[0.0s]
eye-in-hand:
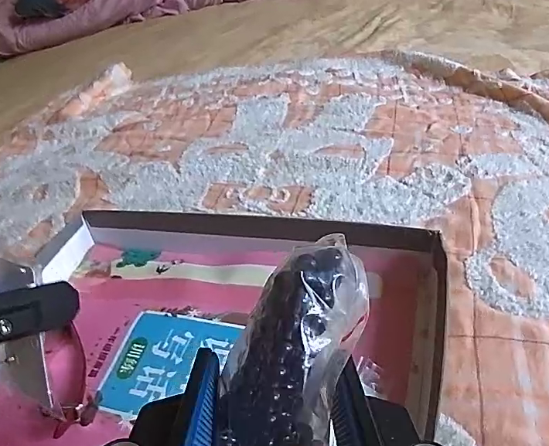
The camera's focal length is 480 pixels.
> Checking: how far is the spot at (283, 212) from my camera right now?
Close to 41.1 cm.
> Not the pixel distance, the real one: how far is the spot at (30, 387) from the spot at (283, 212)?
Approximately 27.0 cm.
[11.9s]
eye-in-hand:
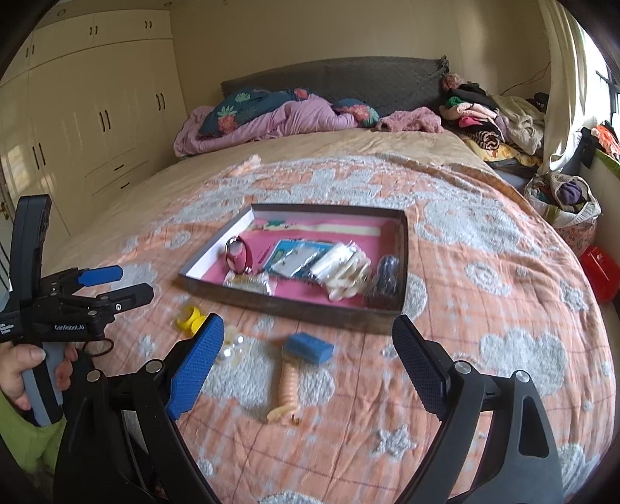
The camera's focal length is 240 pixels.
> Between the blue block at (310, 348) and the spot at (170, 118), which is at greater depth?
The spot at (170, 118) lies farther out.
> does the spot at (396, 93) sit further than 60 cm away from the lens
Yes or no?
Yes
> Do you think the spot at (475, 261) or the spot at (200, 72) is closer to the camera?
The spot at (475, 261), I think.
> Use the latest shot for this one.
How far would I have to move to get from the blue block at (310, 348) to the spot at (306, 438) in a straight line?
That's roughly 9.0 cm.
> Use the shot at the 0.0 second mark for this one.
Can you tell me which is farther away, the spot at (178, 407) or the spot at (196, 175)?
The more distant is the spot at (196, 175).
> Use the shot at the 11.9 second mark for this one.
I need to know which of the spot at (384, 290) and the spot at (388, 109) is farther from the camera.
The spot at (388, 109) is further away.
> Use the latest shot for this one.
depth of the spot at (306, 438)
Looks like 16.7 cm.
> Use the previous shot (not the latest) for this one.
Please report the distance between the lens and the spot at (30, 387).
It's about 18.1 cm away.
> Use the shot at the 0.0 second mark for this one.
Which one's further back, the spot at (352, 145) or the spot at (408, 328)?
The spot at (352, 145), by depth.
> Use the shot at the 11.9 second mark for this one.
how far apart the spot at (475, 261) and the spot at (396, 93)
The distance is about 187.6 cm.
